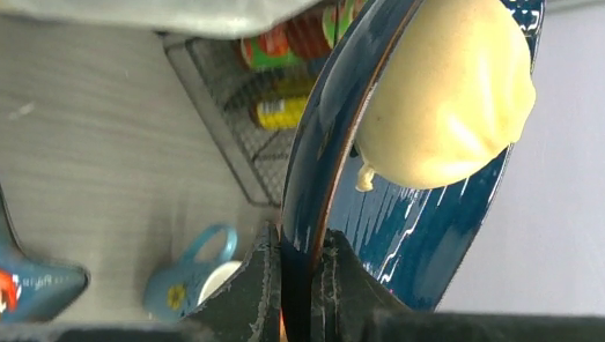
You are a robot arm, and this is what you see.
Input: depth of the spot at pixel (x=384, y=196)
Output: 185mm
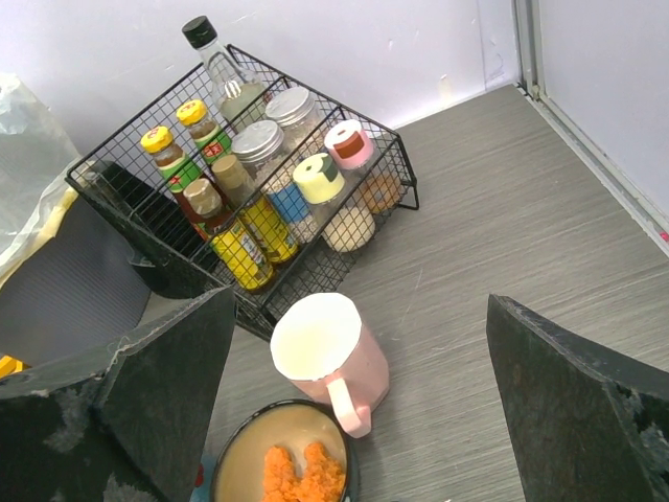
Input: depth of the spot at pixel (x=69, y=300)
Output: 584mm
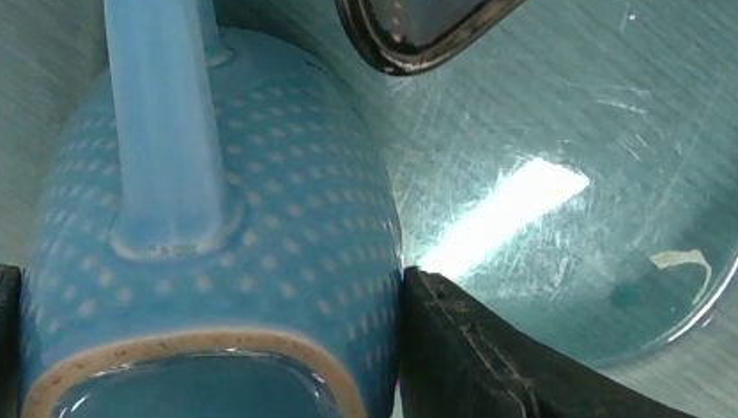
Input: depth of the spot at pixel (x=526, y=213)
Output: 227mm
